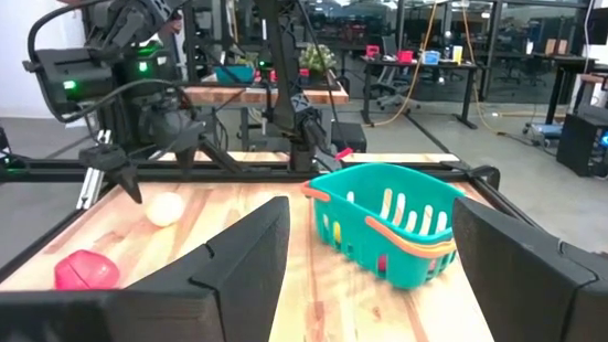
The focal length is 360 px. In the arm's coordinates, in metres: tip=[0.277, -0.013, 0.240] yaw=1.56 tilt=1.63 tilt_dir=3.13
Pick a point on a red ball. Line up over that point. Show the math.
Red ball: pixel (85, 271)
Where the gripper would land: below the picture
Gap right in the picture ≈ -0.287 m
Gap up in the picture ≈ 0.229 m
Picture right, in the arm's axes = (cos(yaw), sin(yaw)) = (cos(1.56), sin(1.56)) = (0.011, 1.000)
Picture up, in the arm's axes = (-sin(yaw), cos(yaw)) = (-1.000, 0.011)
Move = gap right · picture right + gap up · picture up = -0.287 · (0.011, 1.000) + 0.229 · (-1.000, 0.011) = (-0.232, -0.284) m
Goal = tip + move = (0.277, -0.013) + (-0.232, -0.284) = (0.045, -0.297) m
Length of the move = √((-0.232)² + (-0.284)²) = 0.367 m
Already lined up (within 0.02 m)? 0.367 ≥ 0.02, so no
